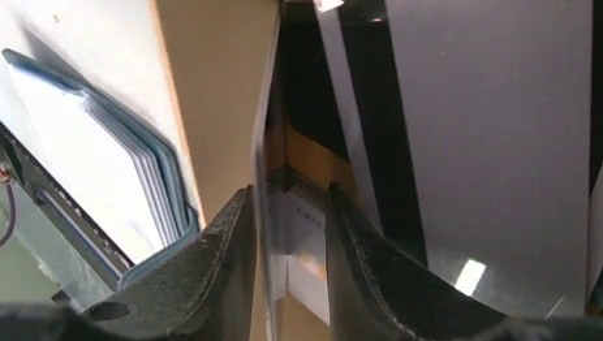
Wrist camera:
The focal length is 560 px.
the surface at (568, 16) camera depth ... 3 inches
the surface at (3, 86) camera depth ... 19 inches
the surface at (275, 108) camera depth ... 6 inches
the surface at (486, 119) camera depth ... 4 inches
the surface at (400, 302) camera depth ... 3 inches
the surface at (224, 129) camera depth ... 6 inches
